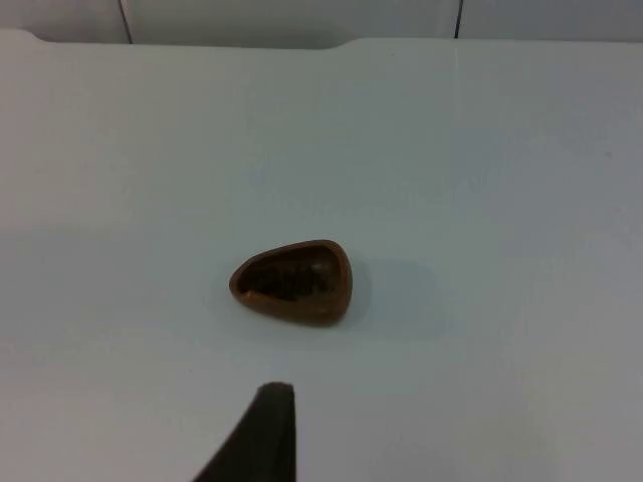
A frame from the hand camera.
Input: Tell me how far into the scene the point at (246,302) sits, measured from the camera. Round it.
Output: About 0.46 m
Input: Find the distance between the point at (462,328) and the camera. Round it.
Output: About 0.46 m
Input: the point at (344,282) vs the point at (256,408), which is further away
Output: The point at (344,282)
Input: What's the z-distance of the point at (246,344) from the camera? Round it.
Output: About 0.46 m
Input: depth of the point at (68,345)
Round it.
Output: About 0.46 m
